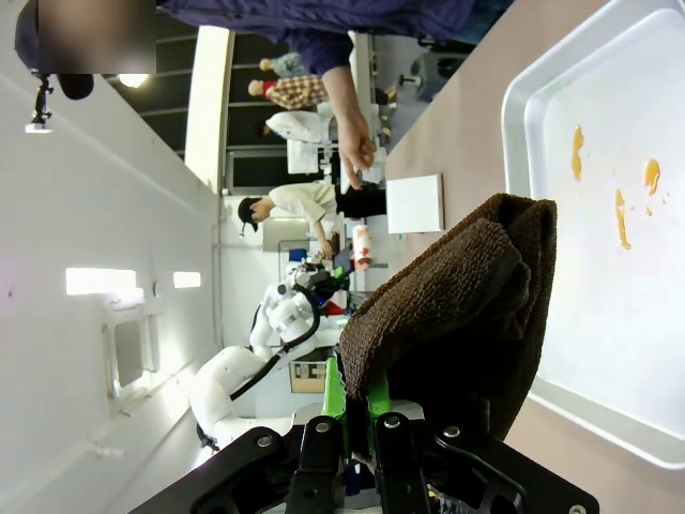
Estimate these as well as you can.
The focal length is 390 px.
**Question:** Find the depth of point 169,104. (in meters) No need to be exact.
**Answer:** approximately 5.18 meters

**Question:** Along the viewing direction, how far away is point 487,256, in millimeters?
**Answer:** approximately 119 millimeters

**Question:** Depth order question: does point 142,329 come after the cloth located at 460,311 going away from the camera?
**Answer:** yep

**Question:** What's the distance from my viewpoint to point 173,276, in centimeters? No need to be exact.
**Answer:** approximately 402 centimeters

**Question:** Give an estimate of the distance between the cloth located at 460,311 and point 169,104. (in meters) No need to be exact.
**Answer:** approximately 6.20 meters

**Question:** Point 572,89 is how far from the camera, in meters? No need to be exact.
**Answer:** approximately 0.32 meters

